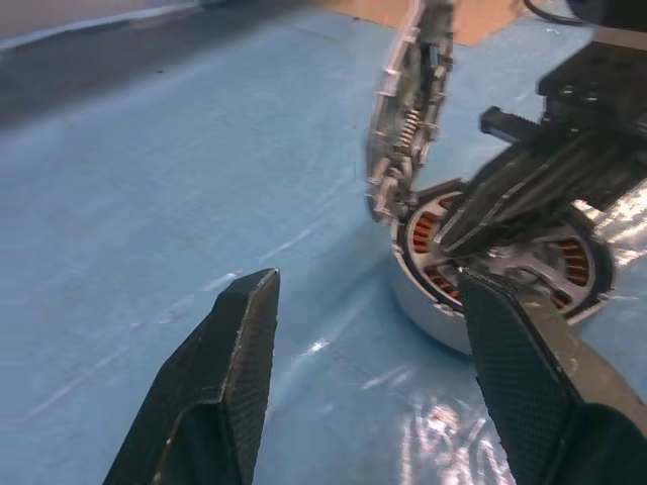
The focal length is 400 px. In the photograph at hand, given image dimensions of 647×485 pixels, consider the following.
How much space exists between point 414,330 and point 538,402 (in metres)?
0.114

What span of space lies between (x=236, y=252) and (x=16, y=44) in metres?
0.463

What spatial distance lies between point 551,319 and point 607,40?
0.137 metres

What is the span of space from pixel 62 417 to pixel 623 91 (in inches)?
9.83

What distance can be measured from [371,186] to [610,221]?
16.0cm

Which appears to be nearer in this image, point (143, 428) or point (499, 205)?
point (143, 428)

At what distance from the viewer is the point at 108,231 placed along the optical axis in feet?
0.782

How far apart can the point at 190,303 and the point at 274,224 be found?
2.63 inches

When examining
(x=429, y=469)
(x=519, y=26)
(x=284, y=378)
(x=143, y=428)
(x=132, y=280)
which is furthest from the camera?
(x=519, y=26)

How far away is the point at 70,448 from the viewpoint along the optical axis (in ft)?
0.503

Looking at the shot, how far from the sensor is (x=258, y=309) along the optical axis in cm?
8.2

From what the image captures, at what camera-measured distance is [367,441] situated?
0.494 ft

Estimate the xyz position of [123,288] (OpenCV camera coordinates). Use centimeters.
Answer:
(-10.6, 2.2, 20.7)

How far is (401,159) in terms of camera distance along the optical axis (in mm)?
168

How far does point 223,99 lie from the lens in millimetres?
350

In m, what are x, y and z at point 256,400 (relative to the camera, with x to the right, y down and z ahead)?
(-0.014, 0.031, 0.079)

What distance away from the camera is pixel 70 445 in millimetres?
154

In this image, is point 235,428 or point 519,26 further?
point 519,26

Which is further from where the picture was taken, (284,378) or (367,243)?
(367,243)

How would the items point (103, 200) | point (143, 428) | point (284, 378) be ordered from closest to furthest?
1. point (143, 428)
2. point (284, 378)
3. point (103, 200)

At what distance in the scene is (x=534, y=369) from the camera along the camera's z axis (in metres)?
0.068

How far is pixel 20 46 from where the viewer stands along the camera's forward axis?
46.6cm

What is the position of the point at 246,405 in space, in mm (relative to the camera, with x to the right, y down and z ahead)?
(-15, 29, 72)
